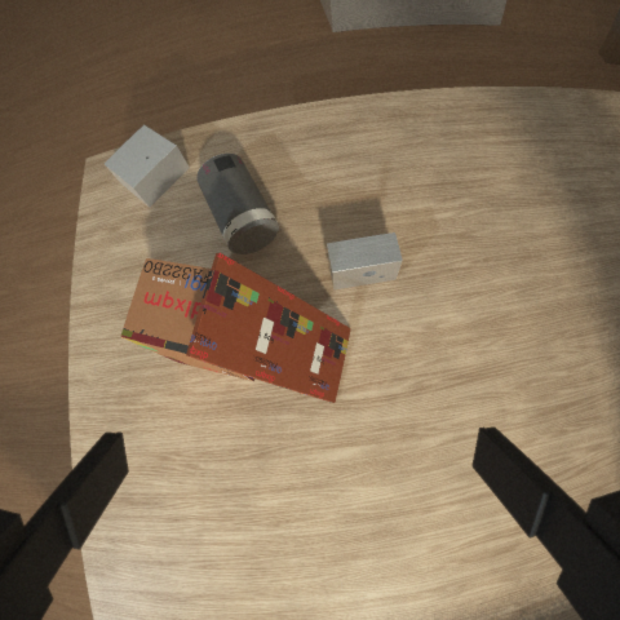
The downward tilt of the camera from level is 73°.
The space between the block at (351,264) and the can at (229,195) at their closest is 68 mm.
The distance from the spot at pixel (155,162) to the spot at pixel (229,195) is 137 mm.
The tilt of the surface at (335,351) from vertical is 33°.
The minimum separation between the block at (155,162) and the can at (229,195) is 56 mm.
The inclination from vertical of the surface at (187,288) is 90°.
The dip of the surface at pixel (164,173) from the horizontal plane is 90°.
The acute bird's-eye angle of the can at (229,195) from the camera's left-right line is 64°.
